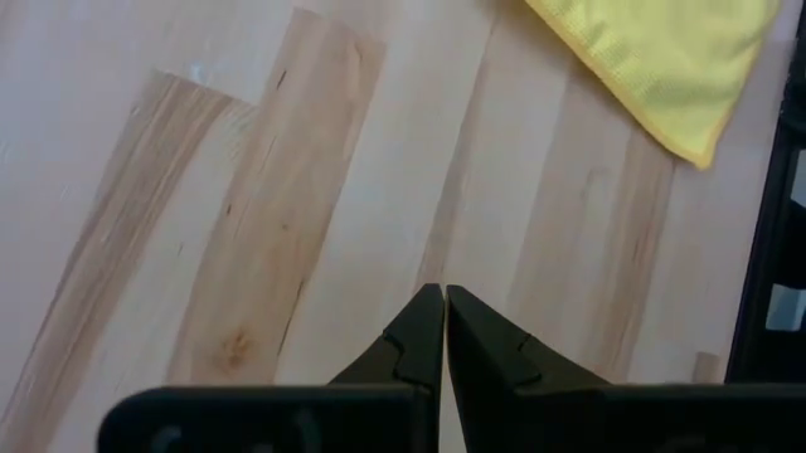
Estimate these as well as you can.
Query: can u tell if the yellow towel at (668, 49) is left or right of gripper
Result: right
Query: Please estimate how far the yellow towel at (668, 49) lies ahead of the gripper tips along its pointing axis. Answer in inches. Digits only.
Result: 5.8
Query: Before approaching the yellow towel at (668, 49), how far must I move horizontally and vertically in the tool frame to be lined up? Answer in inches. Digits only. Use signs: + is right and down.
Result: (5.3, -2.9)
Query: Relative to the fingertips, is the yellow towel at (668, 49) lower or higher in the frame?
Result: higher
